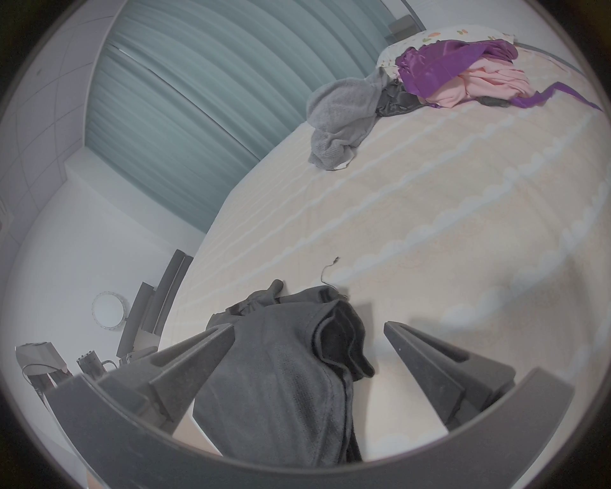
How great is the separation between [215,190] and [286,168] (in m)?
1.68

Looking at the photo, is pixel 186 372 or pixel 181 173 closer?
pixel 186 372

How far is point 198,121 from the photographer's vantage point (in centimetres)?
114.4

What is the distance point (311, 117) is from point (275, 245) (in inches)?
11.10

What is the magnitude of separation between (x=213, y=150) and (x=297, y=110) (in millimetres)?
917

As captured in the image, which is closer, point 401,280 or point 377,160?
point 401,280

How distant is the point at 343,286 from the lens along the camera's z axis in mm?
161

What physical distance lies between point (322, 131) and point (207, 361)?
1.119 ft

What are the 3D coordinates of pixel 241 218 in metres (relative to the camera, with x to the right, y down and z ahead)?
(-0.225, -0.093, 0.562)

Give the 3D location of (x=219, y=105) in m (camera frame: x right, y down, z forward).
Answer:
(-0.741, -1.201, 1.056)

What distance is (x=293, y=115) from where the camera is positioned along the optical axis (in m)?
1.16

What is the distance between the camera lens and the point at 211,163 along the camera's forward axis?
150.9 centimetres

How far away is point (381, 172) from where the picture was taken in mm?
204

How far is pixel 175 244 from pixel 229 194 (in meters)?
1.45

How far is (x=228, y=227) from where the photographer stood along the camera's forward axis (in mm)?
637

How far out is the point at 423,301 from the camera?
104mm

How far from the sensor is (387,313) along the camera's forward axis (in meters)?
0.12

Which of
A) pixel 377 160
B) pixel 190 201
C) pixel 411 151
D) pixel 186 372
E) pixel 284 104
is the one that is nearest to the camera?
pixel 186 372

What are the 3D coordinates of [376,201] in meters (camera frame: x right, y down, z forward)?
(0.086, -0.052, 0.186)

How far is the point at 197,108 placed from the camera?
3.417 ft

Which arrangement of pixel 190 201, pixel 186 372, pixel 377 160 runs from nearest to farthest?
pixel 186 372
pixel 377 160
pixel 190 201

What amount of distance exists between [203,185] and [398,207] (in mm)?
2155
